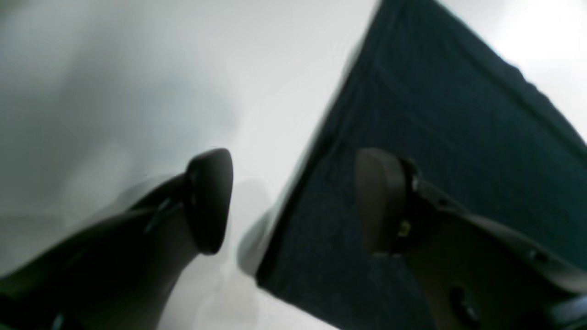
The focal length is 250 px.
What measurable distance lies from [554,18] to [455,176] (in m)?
0.34

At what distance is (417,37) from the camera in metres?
0.25

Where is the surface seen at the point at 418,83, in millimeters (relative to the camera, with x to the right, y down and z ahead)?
(115, -81, 238)

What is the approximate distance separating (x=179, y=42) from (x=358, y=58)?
0.479 ft

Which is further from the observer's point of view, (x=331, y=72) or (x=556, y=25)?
(x=556, y=25)

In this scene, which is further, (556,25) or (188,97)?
(556,25)

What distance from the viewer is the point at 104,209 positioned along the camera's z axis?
0.501ft

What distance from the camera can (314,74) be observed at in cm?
21.0

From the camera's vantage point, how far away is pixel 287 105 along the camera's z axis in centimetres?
19.9

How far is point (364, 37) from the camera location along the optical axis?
22.8cm

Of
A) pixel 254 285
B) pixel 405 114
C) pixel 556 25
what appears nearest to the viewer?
pixel 254 285

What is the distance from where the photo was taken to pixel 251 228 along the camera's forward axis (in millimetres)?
172

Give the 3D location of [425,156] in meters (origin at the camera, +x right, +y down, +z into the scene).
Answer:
(0.113, -0.010, 0.222)

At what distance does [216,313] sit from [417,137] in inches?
8.27

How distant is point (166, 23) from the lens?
0.17 metres

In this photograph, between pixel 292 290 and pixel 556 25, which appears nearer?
pixel 292 290

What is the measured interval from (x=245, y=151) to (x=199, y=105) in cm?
4.6

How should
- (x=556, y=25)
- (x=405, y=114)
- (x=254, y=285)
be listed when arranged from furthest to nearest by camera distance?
1. (x=556, y=25)
2. (x=405, y=114)
3. (x=254, y=285)

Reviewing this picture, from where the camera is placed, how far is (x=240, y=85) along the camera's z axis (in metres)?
0.19

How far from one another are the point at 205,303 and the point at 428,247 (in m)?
0.14

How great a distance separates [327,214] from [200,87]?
0.431ft

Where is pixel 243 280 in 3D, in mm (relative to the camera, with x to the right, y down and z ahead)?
(-36, 74, 162)

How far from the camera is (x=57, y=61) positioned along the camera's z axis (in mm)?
146
